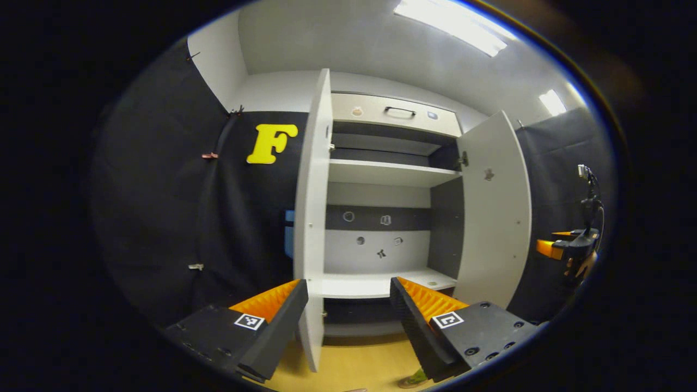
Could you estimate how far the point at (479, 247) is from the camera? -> 40.5cm
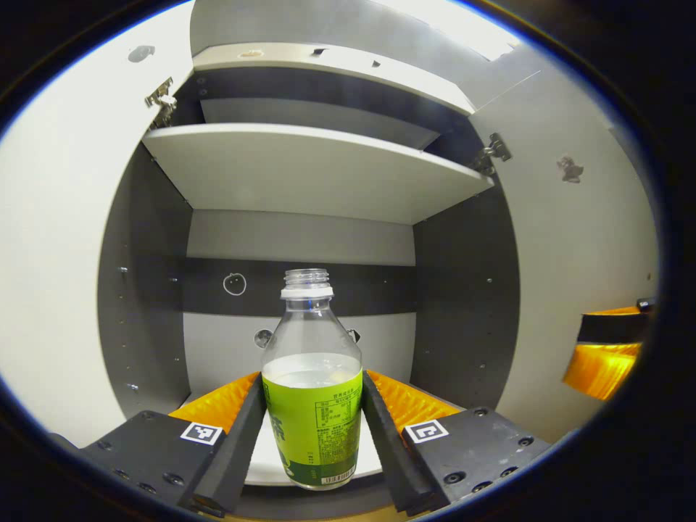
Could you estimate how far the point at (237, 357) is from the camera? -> 38.0cm
